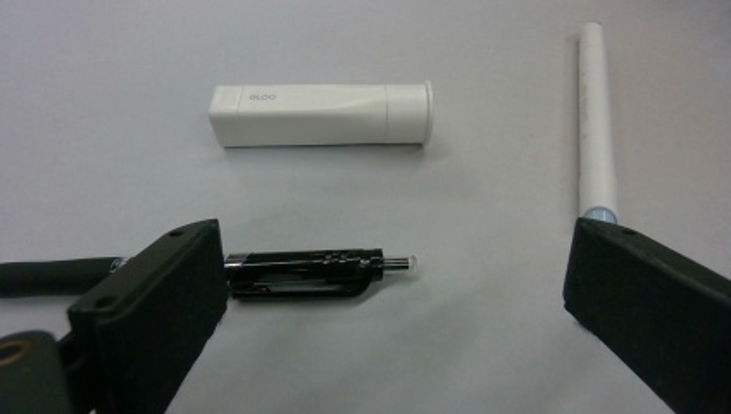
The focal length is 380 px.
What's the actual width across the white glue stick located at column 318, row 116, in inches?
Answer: 0.9 in
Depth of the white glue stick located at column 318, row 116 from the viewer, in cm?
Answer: 15.0 cm
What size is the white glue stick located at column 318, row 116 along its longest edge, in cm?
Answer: 8.9 cm
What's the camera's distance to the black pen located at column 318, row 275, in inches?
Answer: 4.8 in
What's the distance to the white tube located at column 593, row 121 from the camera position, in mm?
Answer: 174 mm
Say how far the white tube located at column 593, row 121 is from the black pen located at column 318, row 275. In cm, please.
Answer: 14.7 cm
